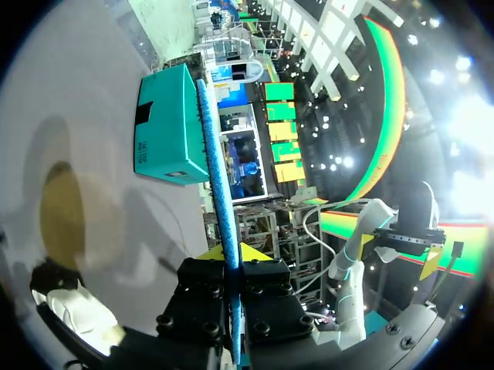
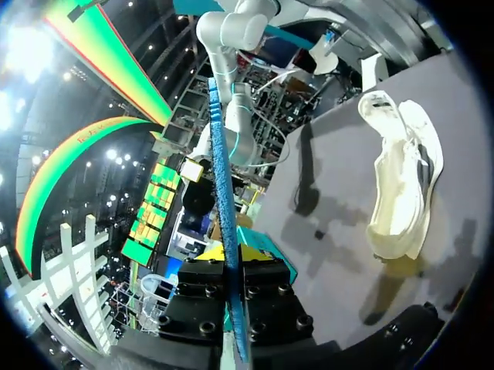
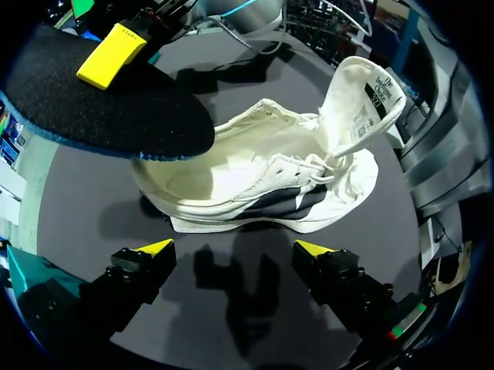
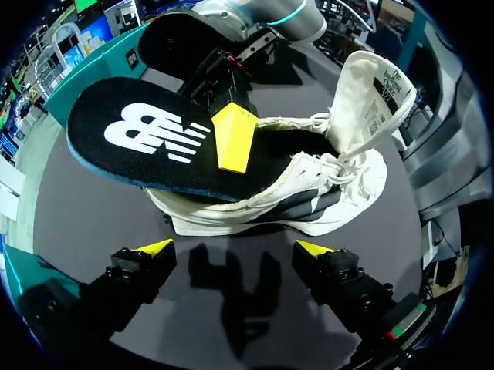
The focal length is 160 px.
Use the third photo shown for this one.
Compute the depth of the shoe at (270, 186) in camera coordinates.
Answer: 0.4 ft.
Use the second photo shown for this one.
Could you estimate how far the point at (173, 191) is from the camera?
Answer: 21.3 ft.
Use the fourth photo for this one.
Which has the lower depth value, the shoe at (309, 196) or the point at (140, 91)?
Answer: The point at (140, 91).
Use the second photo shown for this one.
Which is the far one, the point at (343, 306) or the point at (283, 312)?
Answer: The point at (343, 306).
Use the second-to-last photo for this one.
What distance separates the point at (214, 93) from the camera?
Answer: 1.0 ft.
